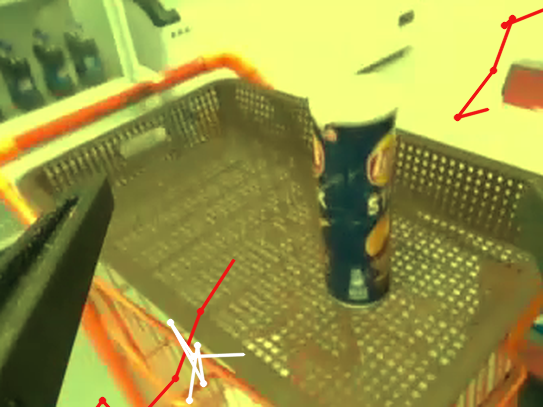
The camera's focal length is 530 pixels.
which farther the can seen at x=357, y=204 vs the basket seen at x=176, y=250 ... the basket
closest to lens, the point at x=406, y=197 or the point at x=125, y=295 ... the point at x=125, y=295
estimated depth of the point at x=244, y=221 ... 627 millimeters
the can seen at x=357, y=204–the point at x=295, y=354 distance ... 148 millimeters
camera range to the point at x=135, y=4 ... 1777 millimeters
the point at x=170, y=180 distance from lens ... 708 millimeters
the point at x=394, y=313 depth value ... 494 millimeters
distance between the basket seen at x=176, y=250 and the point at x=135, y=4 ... 1415 millimeters
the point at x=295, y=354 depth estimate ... 471 millimeters
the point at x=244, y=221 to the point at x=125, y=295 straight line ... 180 millimeters
